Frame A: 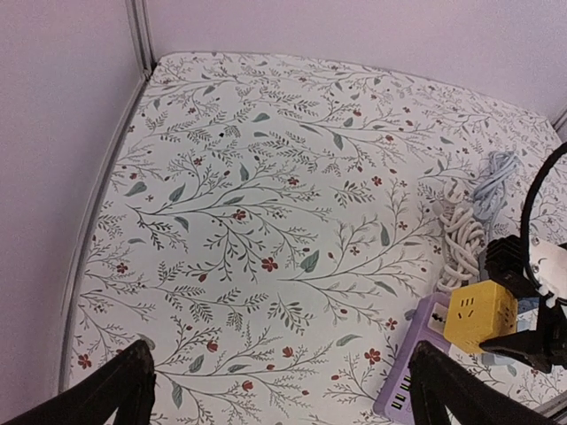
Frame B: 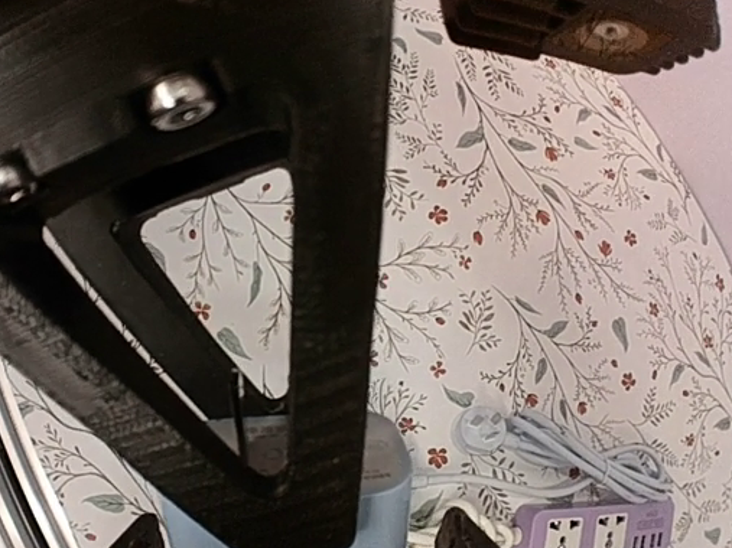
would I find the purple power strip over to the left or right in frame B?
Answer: right
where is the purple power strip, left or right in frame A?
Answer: right
